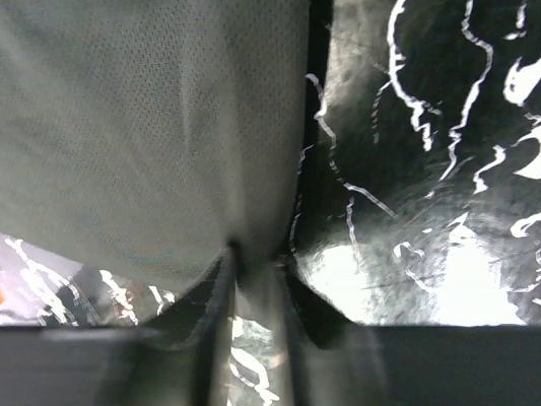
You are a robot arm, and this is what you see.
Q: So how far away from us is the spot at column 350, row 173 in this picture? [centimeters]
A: 11.6 cm
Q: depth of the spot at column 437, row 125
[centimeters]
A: 9.8 cm
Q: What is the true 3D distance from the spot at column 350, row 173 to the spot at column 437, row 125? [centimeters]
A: 2.7 cm
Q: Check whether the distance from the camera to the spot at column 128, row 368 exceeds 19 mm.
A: yep
